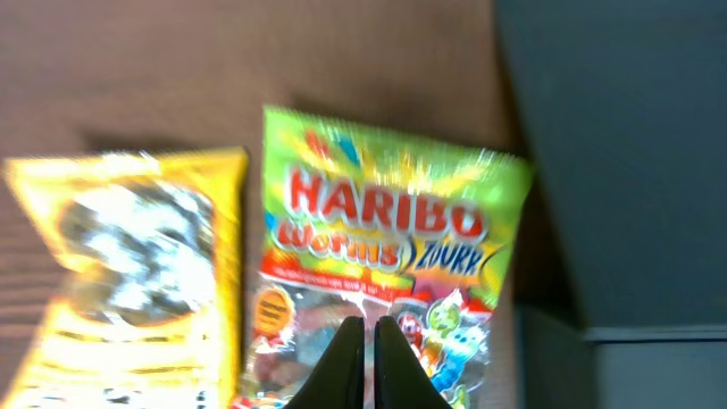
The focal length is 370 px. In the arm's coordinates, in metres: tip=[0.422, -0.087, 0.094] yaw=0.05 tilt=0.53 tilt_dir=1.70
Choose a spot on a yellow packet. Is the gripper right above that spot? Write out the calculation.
Yellow packet: pixel (136, 283)
Spot straight below the gripper: (372, 286)
Gap right in the picture: about -0.116 m
Gap up in the picture: about 0.000 m
Picture right, in the arm's axes = (cos(yaw), sin(yaw)) = (cos(0.05), sin(0.05)) = (0.999, 0.050)
Picture up, in the arm's axes = (-sin(yaw), cos(yaw)) = (-0.050, 0.999)
Move = gap right * picture right + gap up * picture up = -0.116 * (0.999, 0.050) + 0.000 * (-0.050, 0.999) = (-0.116, -0.006) m
New position = tip + move = (0.422, -0.087) + (-0.116, -0.006) = (0.306, -0.093) m
Distance to move = sqrt((-0.116)^2 + (-0.006)^2) = 0.116 m
Lined up (within 0.02 m)? 0.116 >= 0.02, so no
